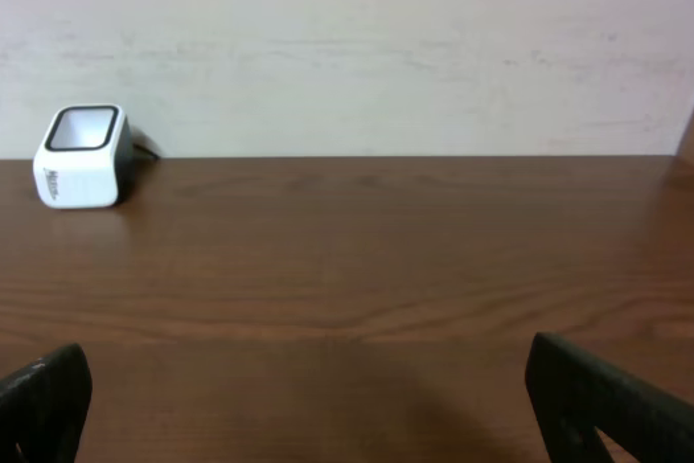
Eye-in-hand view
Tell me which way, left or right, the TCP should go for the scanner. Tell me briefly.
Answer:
To reach the scanner, the hand has to go left.
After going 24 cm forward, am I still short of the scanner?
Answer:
yes
